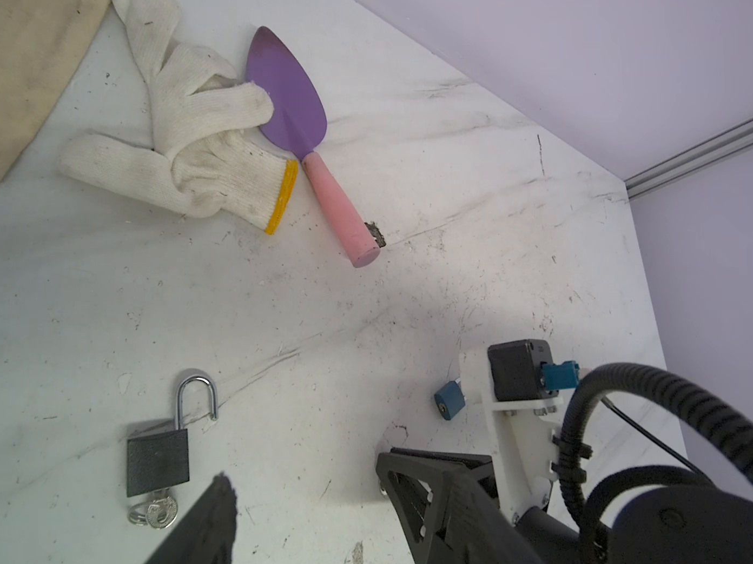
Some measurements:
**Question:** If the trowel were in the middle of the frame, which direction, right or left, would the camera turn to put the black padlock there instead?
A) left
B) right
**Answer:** A

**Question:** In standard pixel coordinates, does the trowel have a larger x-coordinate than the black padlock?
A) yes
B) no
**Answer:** A

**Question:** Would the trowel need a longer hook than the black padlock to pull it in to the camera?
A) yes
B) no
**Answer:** A

